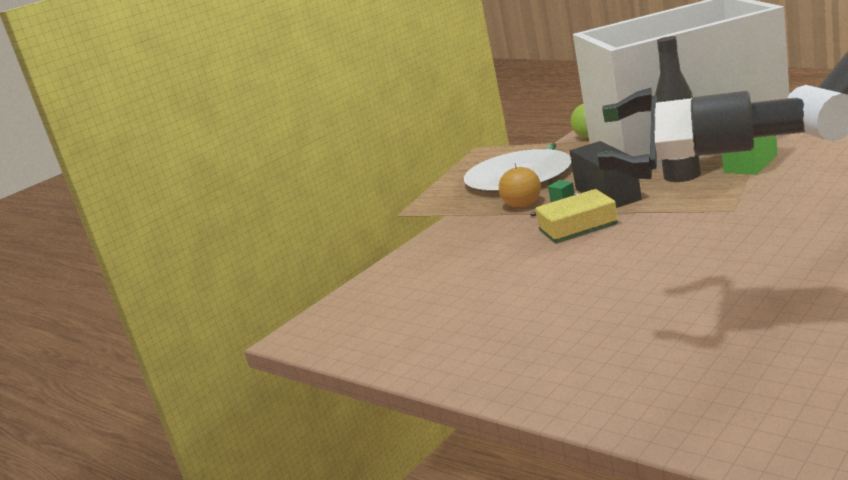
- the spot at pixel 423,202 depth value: 1.64 meters
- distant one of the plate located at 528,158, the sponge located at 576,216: the plate
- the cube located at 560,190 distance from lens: 1.47 meters
